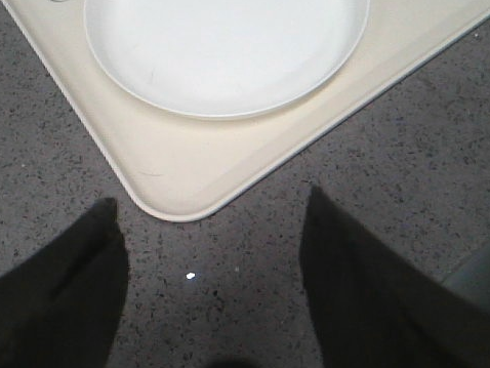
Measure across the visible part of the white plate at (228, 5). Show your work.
Real size ~ 18.1 cm
Edge pixels: (85, 7), (368, 7)
Apparent size = 368 - 85 = 283 px
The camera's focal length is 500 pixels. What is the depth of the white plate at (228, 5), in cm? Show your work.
Depth = focal length * real size / apparent size = 500 * 18.1 / 283 = 32.0 cm
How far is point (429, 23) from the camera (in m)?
0.321
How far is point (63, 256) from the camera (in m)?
0.087
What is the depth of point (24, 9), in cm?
36.1
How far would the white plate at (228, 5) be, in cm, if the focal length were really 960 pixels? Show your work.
Depth = focal length * real size / apparent size = 960 * 18.1 / 283 = 61.4 cm
